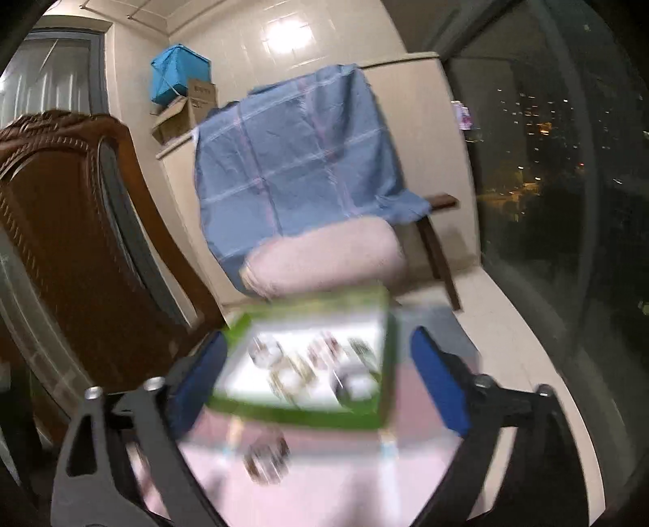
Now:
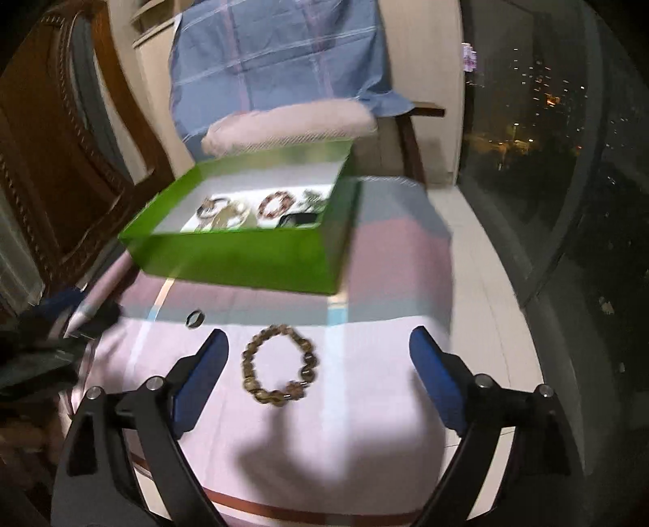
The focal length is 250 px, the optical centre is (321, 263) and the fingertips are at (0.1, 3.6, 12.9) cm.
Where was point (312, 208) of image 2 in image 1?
[362, 361]
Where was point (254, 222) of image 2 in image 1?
[312, 378]
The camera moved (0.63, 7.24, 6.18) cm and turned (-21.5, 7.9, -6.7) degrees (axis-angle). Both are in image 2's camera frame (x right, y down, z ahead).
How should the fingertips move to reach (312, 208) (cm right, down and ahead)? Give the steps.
Same point in image 1: (362, 361)
Lens distortion: too large to triangulate
Depth by eye ≈ 31.8 cm
Right of the camera = (x - centre x) × depth / focal length = (312 - 321) × 31.8 / 250 = -1.1 cm
Down from the camera = (y - centre y) × depth / focal length = (208 - 263) × 31.8 / 250 = -7.0 cm
Offset = (right, down, depth) - fingertips = (-1.1, -7.0, 31.8) - (0.1, 3.6, 12.9) = (-1.2, -10.6, 18.9) cm
If I closed now, would that point be between the fingertips? no
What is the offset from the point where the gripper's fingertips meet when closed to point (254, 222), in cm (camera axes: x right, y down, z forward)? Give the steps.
Same point in image 1: (312, 378)
Lens distortion: too large to triangulate
Depth by eye ≈ 28.6 cm
Right of the camera ≈ -7.9 cm
Down from the camera ≈ -4.9 cm
Offset = (right, down, depth) - fingertips = (-7.9, -4.9, 28.6) - (0.1, 3.6, 12.9) = (-8.0, -8.5, 15.7) cm
If I closed now, would that point be between the fingertips? no
